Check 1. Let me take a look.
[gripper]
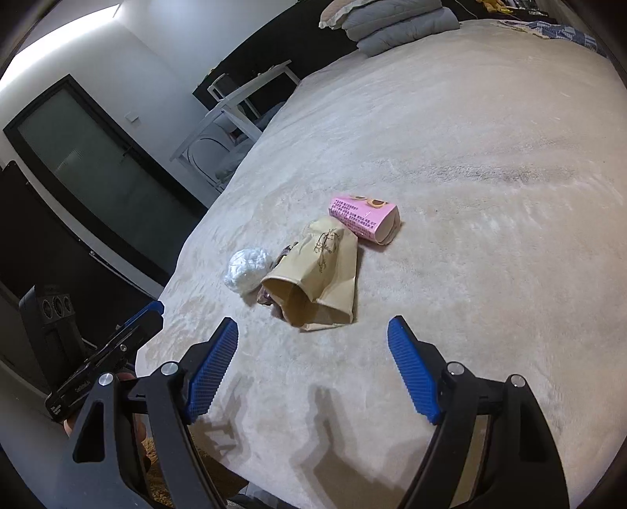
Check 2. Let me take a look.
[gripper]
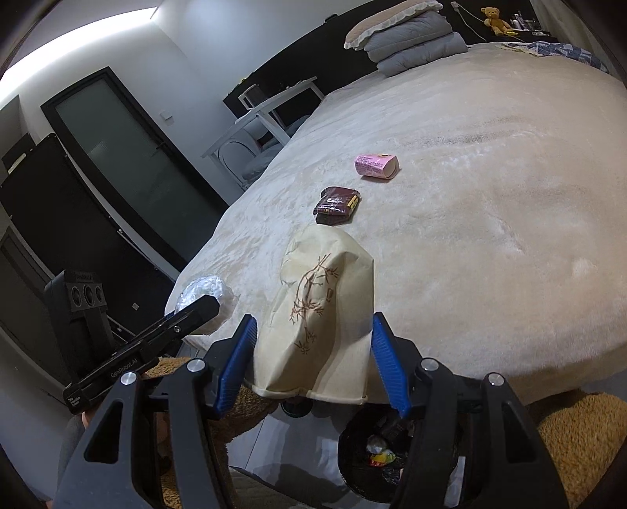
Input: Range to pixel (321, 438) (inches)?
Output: 21.6 in
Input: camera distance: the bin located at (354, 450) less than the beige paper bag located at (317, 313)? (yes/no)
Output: no
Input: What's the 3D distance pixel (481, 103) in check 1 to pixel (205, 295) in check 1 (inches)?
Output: 19.4 in
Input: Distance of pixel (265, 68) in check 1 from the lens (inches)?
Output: 56.5 in
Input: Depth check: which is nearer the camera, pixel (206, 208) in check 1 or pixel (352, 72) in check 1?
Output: pixel (352, 72) in check 1
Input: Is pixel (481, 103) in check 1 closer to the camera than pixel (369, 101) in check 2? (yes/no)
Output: yes
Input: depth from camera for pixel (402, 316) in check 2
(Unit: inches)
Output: 7.3 in
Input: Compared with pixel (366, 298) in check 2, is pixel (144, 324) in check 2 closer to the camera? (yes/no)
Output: no
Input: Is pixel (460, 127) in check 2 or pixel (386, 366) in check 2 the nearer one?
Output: pixel (386, 366) in check 2
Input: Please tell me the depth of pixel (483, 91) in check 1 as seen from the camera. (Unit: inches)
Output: 8.5 in
